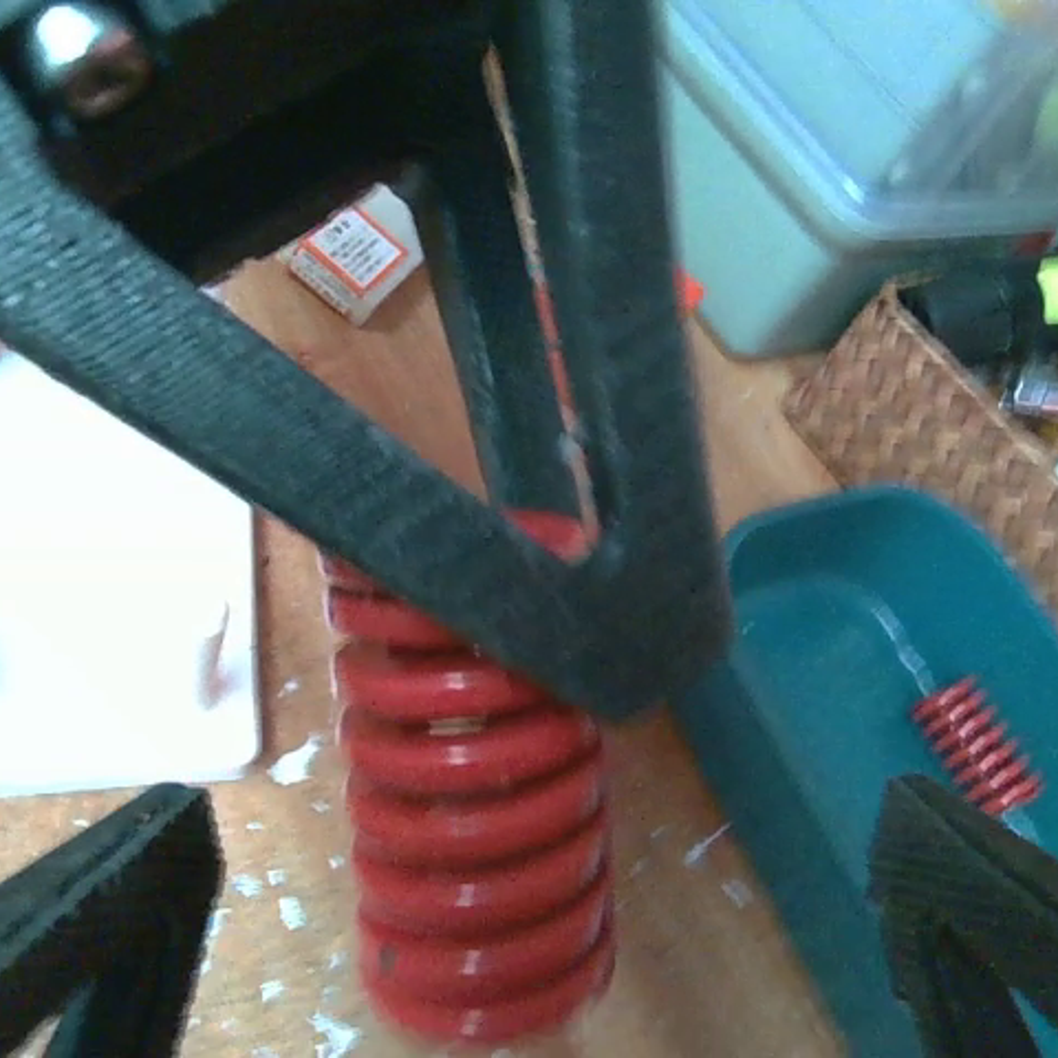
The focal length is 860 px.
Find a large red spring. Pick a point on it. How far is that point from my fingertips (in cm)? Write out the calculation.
Where the fingertips would meet: at (545, 819), depth ~ 9.6 cm
Large red spring: at (479, 816), depth ~ 8.1 cm
Forward = object depth - fingertip depth = 8.1 - 9.6 = -1.5 cm
Right of the fingertips ~ -0.6 cm
Down from the fingertips ~ -0.5 cm
Total distance = sqrt(forward**2 + right**2 + down**2) = sqrt((-1.5)**2 + (-0.6)**2 + (-0.5)**2) = 1.7 cm
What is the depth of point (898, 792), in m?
0.089
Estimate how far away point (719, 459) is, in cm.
42.4
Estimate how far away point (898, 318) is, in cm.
39.8
